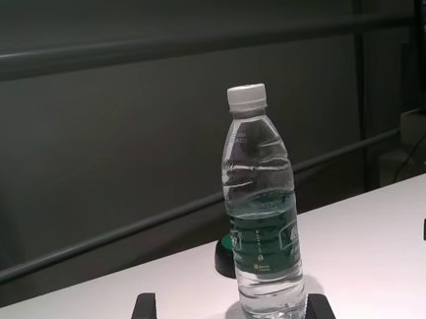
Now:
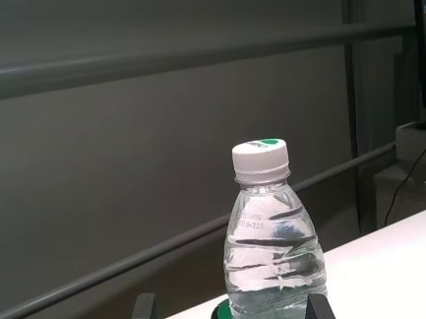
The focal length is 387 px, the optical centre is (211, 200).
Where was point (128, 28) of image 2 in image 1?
[152, 16]
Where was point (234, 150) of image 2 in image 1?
[229, 90]
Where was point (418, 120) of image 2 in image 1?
[422, 107]
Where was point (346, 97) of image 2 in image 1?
[355, 86]
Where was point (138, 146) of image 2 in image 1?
[159, 123]
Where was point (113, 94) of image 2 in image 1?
[138, 75]
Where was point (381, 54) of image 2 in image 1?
[391, 45]
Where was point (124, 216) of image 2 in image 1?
[145, 185]
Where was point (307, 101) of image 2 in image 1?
[316, 88]
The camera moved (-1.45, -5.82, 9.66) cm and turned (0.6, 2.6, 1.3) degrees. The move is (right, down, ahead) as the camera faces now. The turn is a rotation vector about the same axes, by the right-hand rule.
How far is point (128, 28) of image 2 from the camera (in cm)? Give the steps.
Match in image 1: (152, 16)
Lens distortion: small
Without the rotation = (152, 16) rotated by (-0.6, -2.6, -1.3) degrees = (130, 21)
Shift in y = 21 - 28 = -7 px, too small to triangulate
Estimated depth: about 82.1 cm
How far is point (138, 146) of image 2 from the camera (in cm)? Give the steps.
Match in image 1: (159, 123)
Lens distortion: small
Without the rotation = (159, 123) rotated by (-0.6, -2.6, -1.3) degrees = (139, 128)
Shift in y = 128 - 146 = -18 px
Pixels from centre = 128 - 200 = -72 px
Depth = (focal length * move down - pixels from centre * move ahead) / shift = (387 * (-5.82) - (-72) * 9.66) / (-18) = (-2252.34 - (-695.52)) / (-18) = -1556.82 / (-18) = 86.5 cm
